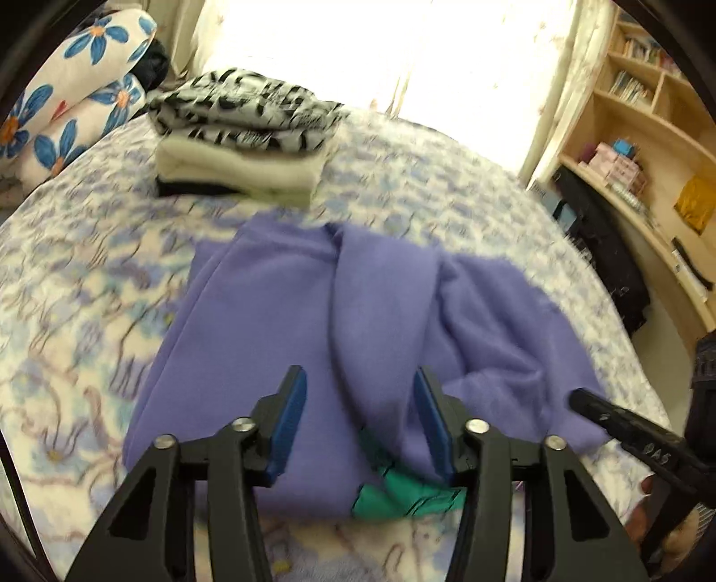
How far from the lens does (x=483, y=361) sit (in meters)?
0.198

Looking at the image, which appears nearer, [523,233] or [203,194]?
[203,194]

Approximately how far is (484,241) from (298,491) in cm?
50.0

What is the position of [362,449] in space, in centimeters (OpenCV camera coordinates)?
(0.4, 8.8, 15.1)

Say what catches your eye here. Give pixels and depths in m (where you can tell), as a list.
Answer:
- bed (67, 291)
- wooden bookshelf (649, 134)
- purple sweatshirt (278, 323): 0.200 m

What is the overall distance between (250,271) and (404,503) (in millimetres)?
206

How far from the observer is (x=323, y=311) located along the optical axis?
0.217m

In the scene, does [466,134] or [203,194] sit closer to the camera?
[203,194]

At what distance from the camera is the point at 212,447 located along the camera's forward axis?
0.201 ft

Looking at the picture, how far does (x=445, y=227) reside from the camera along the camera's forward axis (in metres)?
0.454

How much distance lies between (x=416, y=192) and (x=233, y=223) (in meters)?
0.364

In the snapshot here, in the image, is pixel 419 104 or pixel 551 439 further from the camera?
pixel 419 104

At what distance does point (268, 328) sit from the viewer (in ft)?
0.638

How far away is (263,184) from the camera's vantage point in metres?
0.354

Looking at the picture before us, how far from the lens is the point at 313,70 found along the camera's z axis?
3.143 feet

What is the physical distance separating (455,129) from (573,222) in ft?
2.408

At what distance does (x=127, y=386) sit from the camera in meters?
0.149

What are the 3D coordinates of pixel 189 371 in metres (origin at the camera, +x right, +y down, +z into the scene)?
(-0.110, 0.045, 0.154)
